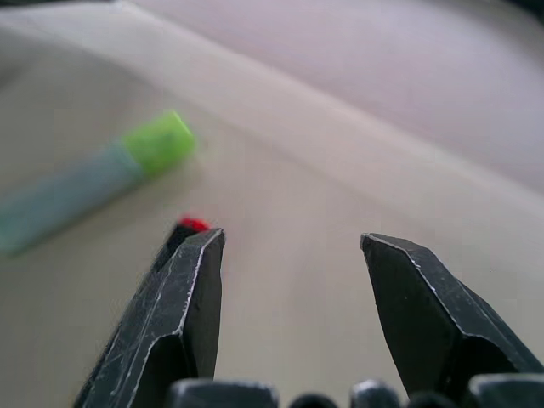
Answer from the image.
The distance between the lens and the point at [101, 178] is 0.177 m.
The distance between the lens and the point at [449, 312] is 0.060 m.
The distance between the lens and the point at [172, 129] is 0.194 m.
